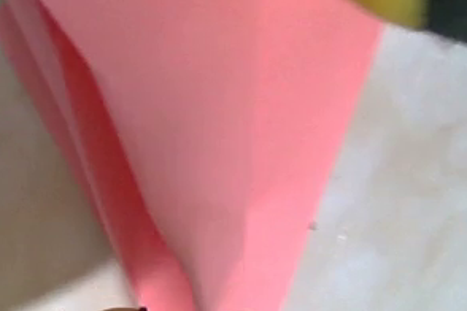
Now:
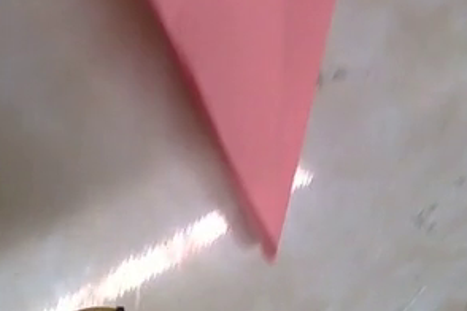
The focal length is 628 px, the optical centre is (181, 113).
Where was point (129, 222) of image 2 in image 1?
out of view
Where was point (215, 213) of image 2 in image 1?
out of view
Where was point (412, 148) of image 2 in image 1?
[390, 290]
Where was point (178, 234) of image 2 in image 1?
out of view
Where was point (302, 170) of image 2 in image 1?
out of view
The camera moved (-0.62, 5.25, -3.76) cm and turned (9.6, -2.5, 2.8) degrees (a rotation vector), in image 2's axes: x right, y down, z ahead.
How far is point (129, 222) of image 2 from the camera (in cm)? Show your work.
Same point in image 1: out of view, so can't triangulate
Depth ~ 14.1 cm
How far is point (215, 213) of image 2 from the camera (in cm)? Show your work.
Same point in image 1: out of view, so can't triangulate
Depth ~ 14.9 cm
